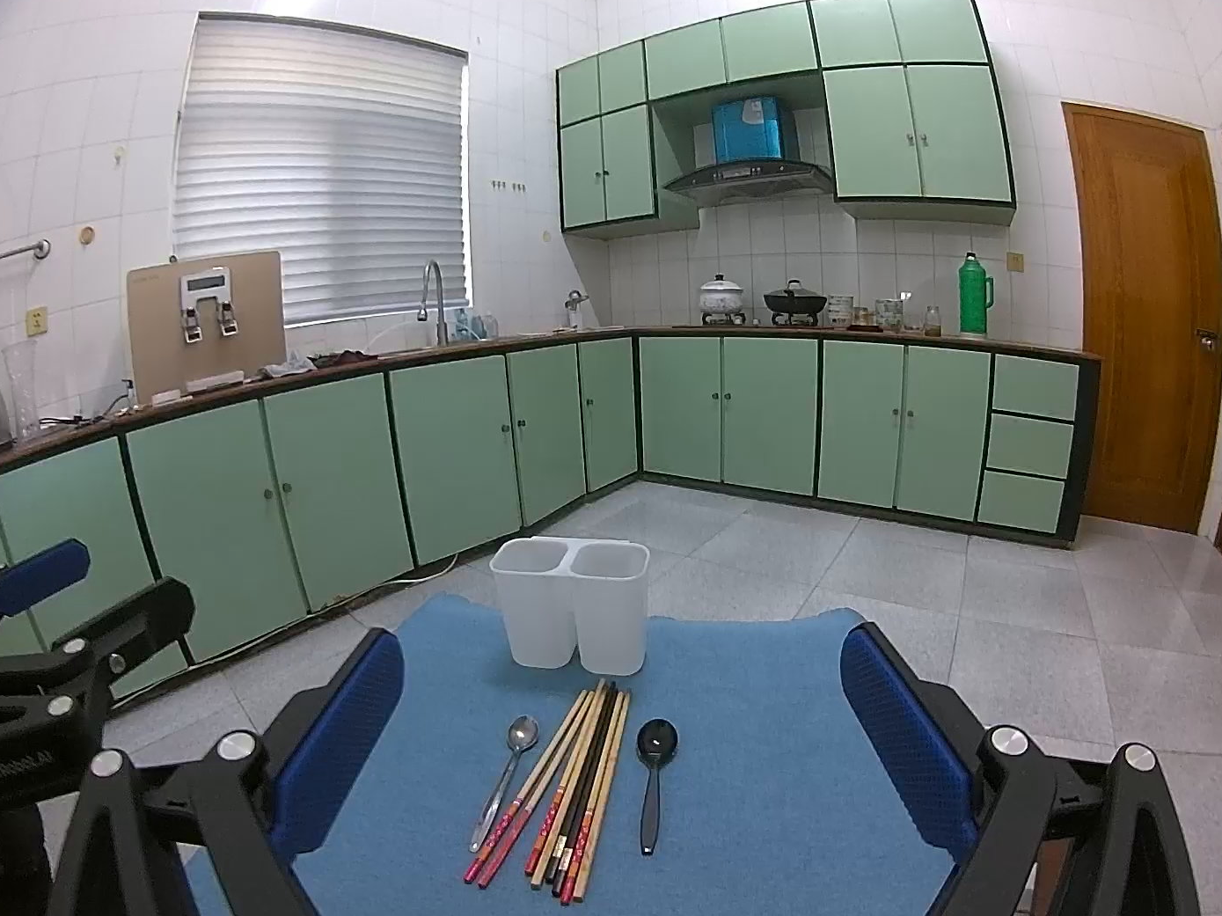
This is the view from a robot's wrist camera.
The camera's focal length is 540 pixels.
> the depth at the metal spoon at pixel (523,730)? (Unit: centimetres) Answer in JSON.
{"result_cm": 43.5}
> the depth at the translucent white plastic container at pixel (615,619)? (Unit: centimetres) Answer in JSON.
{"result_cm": 49.3}
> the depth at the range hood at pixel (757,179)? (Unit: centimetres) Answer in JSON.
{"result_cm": 212.4}
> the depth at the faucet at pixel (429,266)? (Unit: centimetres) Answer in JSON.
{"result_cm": 197.7}
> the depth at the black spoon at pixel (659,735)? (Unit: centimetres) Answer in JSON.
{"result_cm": 41.2}
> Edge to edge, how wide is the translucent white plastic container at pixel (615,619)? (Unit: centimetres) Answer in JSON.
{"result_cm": 7.0}
